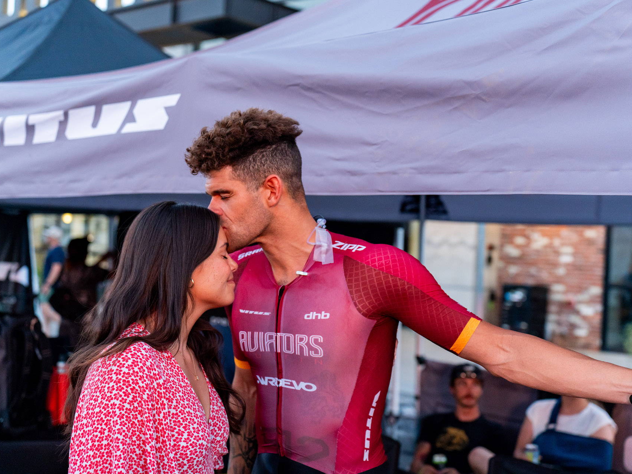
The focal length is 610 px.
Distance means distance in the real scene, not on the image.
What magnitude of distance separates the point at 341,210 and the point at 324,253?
2.95 metres

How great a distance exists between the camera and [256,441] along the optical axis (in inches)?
85.6

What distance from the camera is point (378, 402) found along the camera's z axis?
1.94 meters

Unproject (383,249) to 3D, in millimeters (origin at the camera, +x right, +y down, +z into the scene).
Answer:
(209, 38, 1875)

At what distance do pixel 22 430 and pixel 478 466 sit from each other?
282 cm

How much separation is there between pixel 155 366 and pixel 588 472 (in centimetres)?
237

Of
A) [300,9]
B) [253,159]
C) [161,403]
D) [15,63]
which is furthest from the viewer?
[300,9]

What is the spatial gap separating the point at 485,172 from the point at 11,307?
5138 mm

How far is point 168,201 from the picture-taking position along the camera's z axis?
1728mm

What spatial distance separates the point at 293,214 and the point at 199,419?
2.31 feet

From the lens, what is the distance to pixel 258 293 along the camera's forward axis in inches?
81.7

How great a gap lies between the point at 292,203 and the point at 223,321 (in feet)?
10.0

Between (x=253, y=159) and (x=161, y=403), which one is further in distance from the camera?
(x=253, y=159)

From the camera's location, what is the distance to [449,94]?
174 cm

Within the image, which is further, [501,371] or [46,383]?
[46,383]

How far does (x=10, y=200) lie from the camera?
14.6 ft

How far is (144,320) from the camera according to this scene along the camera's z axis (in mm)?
1662

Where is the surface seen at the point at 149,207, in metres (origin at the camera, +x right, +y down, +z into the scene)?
(-0.48, -0.09, 1.76)

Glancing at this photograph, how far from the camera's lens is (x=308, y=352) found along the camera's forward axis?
192 cm

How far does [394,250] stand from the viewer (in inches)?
73.5

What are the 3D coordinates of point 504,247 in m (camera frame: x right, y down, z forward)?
(2.90, 0.16, 9.34)

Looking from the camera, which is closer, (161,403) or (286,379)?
(161,403)

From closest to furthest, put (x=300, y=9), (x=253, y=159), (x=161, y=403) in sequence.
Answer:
1. (x=161, y=403)
2. (x=253, y=159)
3. (x=300, y=9)
